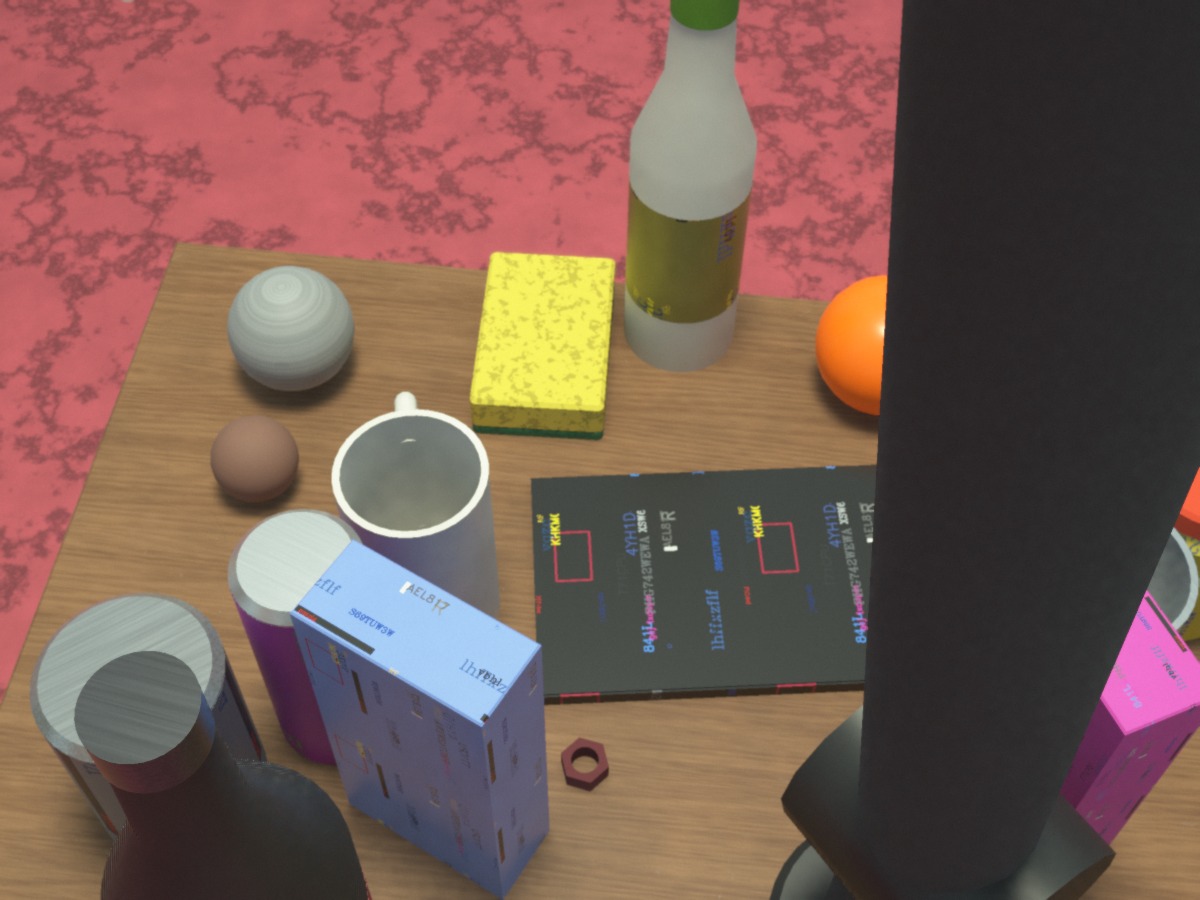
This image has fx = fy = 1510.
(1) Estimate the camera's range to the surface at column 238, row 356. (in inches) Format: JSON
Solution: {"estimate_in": 30.3}
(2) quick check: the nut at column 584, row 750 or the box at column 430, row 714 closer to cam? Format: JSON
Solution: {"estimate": "box"}
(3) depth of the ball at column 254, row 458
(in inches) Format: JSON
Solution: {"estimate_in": 28.7}
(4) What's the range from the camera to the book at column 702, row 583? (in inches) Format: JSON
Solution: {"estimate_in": 28.5}
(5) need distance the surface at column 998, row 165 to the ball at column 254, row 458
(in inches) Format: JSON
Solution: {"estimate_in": 22.9}
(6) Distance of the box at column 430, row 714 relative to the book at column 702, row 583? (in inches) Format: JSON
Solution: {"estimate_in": 9.0}
